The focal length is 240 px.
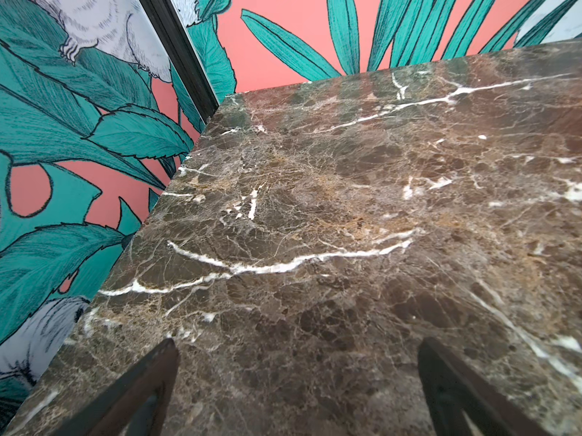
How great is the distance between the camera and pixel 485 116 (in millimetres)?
248

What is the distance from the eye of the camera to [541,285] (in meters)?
0.149

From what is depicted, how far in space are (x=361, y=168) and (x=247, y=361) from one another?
0.615ft

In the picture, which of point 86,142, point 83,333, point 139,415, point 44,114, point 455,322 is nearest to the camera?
point 139,415

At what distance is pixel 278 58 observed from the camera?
0.390 m

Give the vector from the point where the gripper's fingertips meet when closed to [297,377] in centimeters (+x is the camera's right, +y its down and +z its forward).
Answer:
(0.3, 4.4, 5.9)

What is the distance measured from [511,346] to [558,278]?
0.179 feet

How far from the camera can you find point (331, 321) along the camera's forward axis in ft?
0.553

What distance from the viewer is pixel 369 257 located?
189 millimetres

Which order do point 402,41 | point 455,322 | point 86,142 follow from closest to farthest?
point 455,322
point 86,142
point 402,41

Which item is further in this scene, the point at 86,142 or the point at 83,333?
the point at 86,142

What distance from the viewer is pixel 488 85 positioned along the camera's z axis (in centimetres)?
27.5

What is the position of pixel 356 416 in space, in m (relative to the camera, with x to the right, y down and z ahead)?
(0.036, 0.101, 0.136)

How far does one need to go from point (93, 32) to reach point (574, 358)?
0.494 m

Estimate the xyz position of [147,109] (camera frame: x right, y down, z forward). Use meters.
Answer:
(-0.209, -0.147, 0.358)

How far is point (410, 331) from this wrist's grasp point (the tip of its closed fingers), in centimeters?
9.4

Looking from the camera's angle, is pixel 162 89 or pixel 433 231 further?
pixel 162 89

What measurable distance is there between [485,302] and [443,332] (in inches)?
1.29

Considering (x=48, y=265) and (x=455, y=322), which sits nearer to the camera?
(x=455, y=322)

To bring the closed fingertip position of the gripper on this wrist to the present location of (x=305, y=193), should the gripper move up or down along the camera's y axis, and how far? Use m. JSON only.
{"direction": "up", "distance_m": 0.072}

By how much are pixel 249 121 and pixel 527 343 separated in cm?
36.0

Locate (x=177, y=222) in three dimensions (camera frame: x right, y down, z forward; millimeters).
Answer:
(-122, 4, 269)

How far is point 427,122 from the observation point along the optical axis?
0.865 feet

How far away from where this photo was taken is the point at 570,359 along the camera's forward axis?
5.00 inches

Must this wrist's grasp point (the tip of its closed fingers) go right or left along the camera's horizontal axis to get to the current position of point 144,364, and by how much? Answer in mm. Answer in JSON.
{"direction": "left", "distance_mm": 48}

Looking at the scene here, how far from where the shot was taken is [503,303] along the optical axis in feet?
0.488

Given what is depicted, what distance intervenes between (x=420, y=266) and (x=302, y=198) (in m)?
0.118
